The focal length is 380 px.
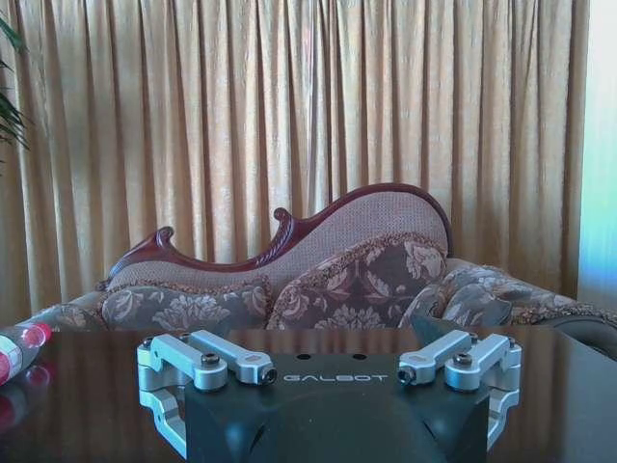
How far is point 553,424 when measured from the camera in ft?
1.203

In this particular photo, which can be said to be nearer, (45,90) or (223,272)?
(223,272)

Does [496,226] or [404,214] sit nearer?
[404,214]

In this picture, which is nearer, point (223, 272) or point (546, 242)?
point (223, 272)

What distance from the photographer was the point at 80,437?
0.356 meters

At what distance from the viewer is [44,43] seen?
2211mm

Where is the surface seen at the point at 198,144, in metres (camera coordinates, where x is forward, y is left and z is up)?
(2.278, 0.645, 0.542)

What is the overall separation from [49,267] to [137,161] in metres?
0.873

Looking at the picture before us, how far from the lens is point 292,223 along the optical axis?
1.811 m

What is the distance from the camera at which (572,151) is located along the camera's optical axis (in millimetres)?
2266

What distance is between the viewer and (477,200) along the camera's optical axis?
2.335 meters

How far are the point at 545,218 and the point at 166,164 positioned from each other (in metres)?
2.367

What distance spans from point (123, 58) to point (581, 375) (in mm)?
2579

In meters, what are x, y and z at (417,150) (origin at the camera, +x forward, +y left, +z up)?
(2.317, -0.696, 0.509)

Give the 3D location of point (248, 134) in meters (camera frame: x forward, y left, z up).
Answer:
(2.269, 0.340, 0.597)

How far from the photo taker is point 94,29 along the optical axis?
7.256 feet

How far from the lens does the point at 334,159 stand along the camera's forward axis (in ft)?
7.554

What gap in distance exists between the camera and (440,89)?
7.475ft

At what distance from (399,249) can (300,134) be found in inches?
42.41

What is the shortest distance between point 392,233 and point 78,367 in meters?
1.255

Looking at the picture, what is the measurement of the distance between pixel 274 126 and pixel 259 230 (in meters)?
0.630
